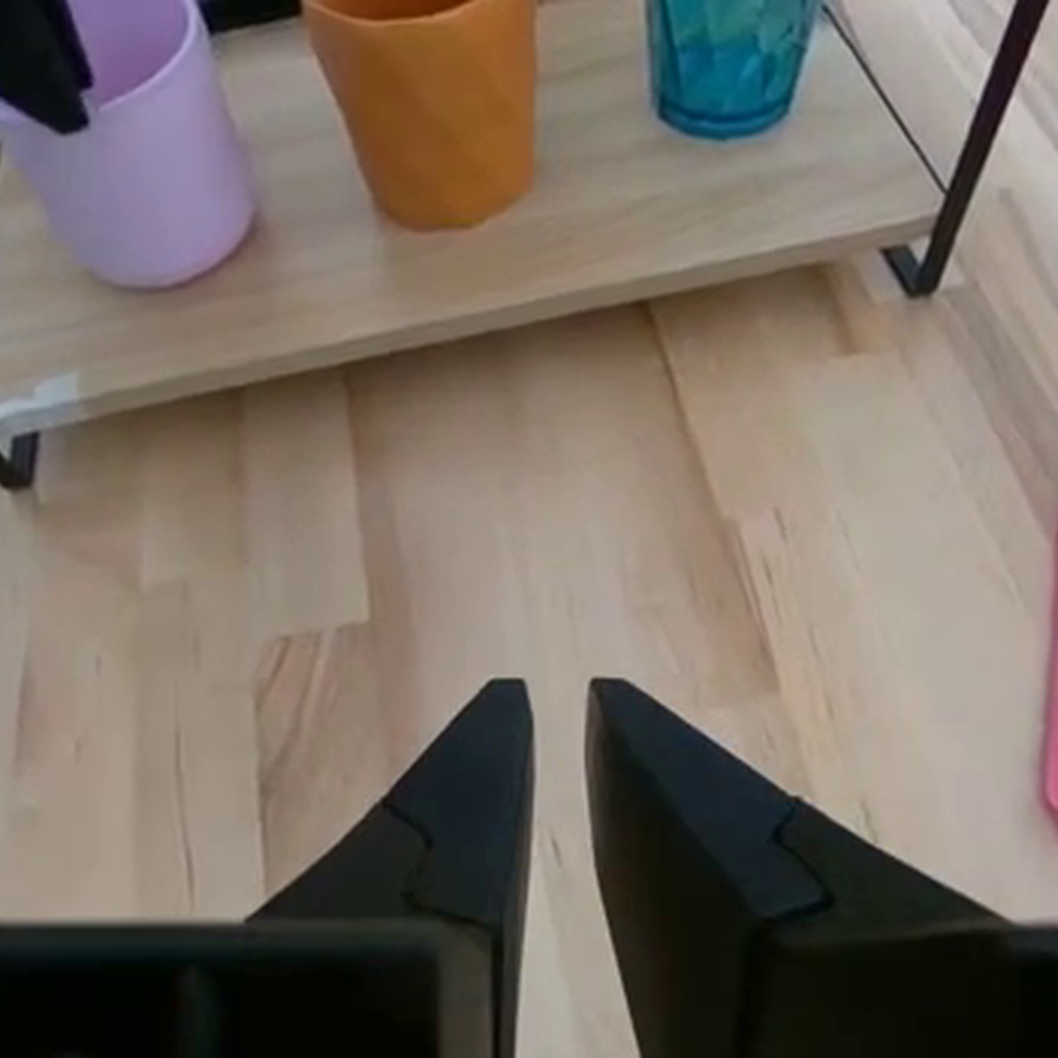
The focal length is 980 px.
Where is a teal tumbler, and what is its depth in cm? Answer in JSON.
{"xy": [703, 64], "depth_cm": 37.8}
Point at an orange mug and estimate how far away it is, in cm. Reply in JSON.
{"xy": [429, 61], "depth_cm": 33.3}
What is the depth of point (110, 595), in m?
0.390
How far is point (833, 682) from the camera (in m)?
0.337
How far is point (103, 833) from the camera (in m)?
0.340
